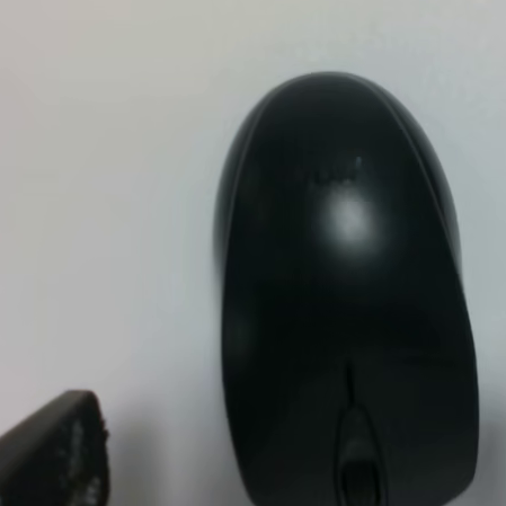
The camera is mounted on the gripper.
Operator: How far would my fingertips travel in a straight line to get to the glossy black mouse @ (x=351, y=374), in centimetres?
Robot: Close to 2.4 cm.
